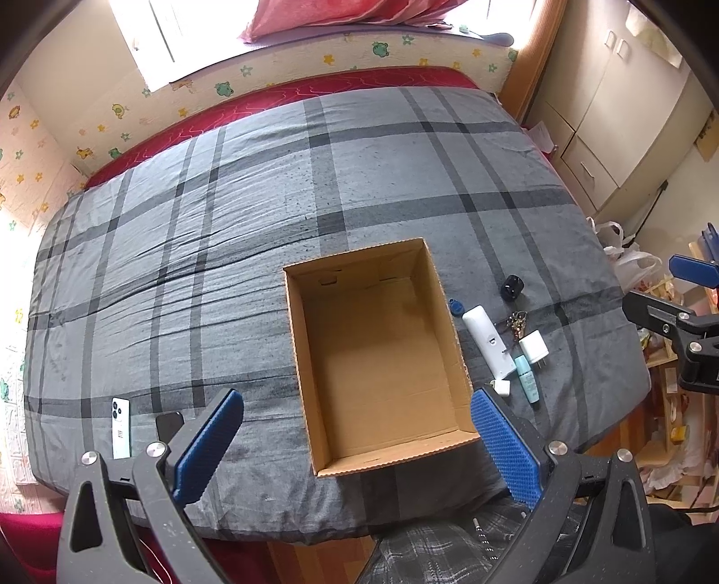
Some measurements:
If you measured straight from pixel x=264, y=393 to pixel x=390, y=446 with a ruler, what would you get?
A. 43.5 centimetres
B. 23.2 centimetres
Answer: B. 23.2 centimetres
Can you tell how far pixel x=385, y=484 is from the camera?
A. 37.7 centimetres
B. 24.5 centimetres
Answer: A. 37.7 centimetres
Say which is nearer to the lens: pixel x=246, y=166 or pixel x=390, y=446.
A. pixel x=390, y=446
B. pixel x=246, y=166
Answer: A. pixel x=390, y=446
Tell me how much more distant pixel x=264, y=393 is than pixel x=527, y=457.
A. 38.8 centimetres
B. 133.4 centimetres
C. 72.0 centimetres
D. 247.1 centimetres
Answer: A. 38.8 centimetres
